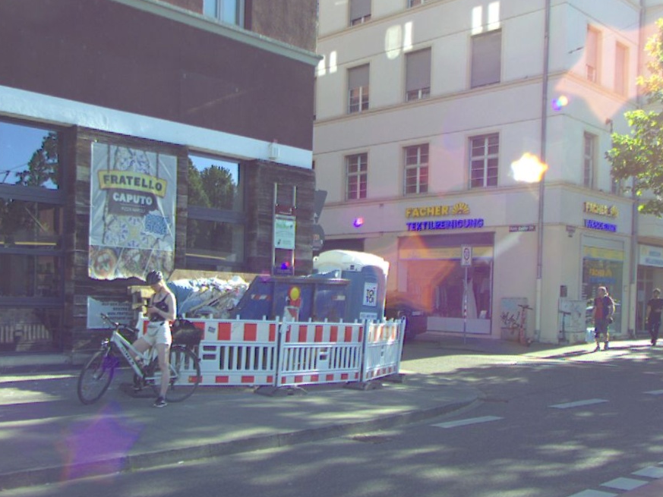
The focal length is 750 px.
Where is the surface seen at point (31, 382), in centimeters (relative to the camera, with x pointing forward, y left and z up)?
(1001, 420, -180)

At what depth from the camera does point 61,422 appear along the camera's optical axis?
7.60 meters

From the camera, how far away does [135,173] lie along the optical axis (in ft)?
41.8

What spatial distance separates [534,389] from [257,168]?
6.46 meters

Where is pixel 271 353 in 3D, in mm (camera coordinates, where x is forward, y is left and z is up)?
(11614, 936, -1556)

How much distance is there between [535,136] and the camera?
86.5 ft

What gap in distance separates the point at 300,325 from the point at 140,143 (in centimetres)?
433

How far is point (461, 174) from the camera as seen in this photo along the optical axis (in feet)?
91.8

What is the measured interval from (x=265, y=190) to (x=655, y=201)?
1402cm

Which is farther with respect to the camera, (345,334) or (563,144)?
(563,144)

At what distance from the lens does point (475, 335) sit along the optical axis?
26.6 m

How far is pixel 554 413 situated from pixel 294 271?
5.16m

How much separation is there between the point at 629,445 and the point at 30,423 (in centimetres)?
642

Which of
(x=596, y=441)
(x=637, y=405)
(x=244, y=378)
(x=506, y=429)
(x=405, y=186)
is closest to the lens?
(x=596, y=441)

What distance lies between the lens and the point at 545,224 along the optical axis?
2581cm

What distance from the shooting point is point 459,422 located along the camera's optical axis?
10.0 m

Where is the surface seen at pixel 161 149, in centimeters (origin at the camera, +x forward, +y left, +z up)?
(1319, 302, 170)

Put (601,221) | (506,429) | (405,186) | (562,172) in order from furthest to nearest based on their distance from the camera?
(405,186)
(601,221)
(562,172)
(506,429)

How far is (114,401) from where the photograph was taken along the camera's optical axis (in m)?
9.17

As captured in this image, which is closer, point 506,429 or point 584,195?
point 506,429

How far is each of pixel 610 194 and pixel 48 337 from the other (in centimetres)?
2090

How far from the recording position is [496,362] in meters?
17.5

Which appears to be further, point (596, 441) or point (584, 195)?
point (584, 195)
